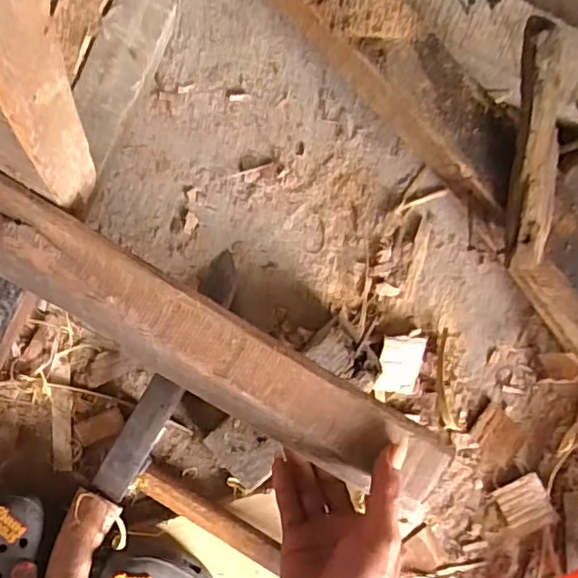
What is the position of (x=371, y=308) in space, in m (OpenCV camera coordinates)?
(0.073, 0.022, 0.577)

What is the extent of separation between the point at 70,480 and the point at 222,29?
41.7cm

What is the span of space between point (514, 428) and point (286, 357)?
325 millimetres

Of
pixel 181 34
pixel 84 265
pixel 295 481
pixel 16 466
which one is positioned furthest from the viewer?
pixel 181 34

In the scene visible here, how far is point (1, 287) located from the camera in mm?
388

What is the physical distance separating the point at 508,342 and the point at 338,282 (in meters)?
0.179

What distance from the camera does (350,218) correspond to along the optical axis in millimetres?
576

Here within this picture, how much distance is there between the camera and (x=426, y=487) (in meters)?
0.400

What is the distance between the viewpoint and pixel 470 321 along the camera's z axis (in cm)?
60.7

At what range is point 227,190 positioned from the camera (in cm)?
54.4

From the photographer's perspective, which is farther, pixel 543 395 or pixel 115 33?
pixel 543 395

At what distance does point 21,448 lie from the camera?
47.5 cm

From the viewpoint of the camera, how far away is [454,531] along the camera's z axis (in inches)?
23.13

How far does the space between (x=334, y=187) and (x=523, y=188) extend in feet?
0.497

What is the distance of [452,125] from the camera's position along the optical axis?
51.6cm

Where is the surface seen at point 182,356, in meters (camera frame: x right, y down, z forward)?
(-0.070, 0.044, 0.373)

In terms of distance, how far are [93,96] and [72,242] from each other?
5.70 inches

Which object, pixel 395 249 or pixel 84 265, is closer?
pixel 84 265

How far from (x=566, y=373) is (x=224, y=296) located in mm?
335

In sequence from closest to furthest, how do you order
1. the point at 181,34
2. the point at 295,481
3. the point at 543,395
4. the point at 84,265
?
the point at 84,265 < the point at 295,481 < the point at 181,34 < the point at 543,395

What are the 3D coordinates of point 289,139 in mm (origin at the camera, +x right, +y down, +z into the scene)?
(-5, -128, 566)

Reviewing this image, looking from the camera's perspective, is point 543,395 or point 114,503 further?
point 543,395

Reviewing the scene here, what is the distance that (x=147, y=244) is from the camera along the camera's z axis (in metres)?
0.523
